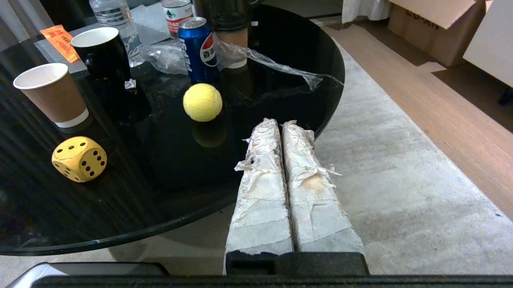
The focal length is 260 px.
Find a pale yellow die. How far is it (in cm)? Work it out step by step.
Location: (79, 158)
Endpoints: (63, 142), (97, 176)
Span in pixels = sqrt((97 - 63)**2 + (176 - 142)**2) = 48 px
Physical span ~ 6.8 cm
Distance from the camera = focal length * physical span / span in pixels = 260 * 6.8 / 48 = 36.8 cm
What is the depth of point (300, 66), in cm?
57.6
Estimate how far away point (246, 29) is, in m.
0.55
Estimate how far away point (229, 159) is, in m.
0.40
